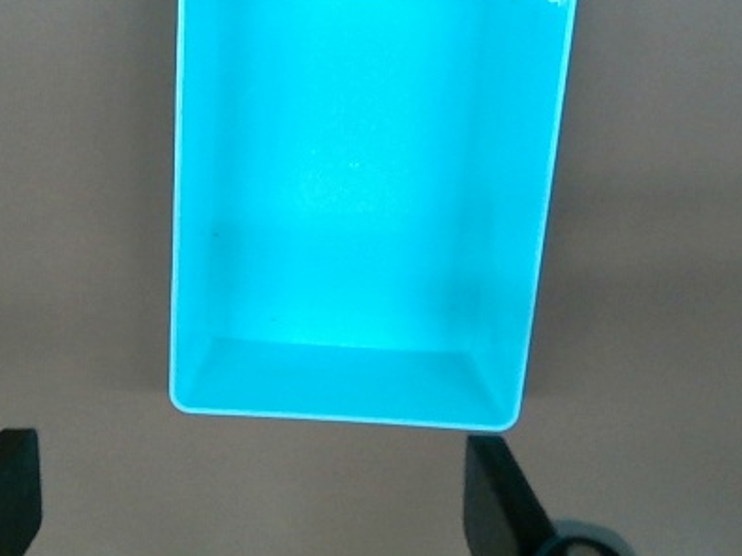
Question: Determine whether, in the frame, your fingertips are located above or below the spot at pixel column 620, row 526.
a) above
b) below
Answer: a

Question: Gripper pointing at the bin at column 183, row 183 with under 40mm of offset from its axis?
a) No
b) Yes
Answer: a

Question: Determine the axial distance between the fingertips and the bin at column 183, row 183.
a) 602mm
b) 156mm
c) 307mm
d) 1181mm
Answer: c

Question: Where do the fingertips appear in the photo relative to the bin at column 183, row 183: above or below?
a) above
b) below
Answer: b

